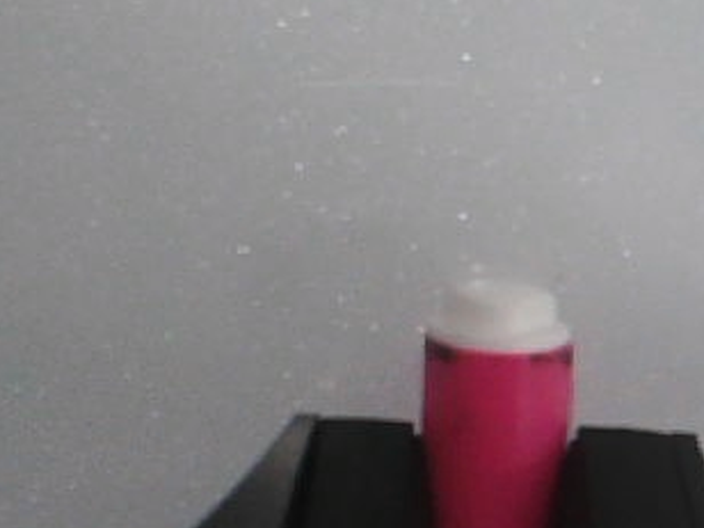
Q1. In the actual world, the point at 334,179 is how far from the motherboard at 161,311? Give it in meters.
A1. I don't see the motherboard anywhere in the frame.

Q2. Find a magenta marker. Give the pixel, then the depth in meters.
A2. 499,469, 0.108 metres

Q3. How far does the camera sit from the point at 314,305? Give it in meters.
A3. 0.128 metres from the camera.

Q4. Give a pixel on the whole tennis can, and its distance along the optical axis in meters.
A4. I'd need a view that shows the whole tennis can, and this one doesn't.

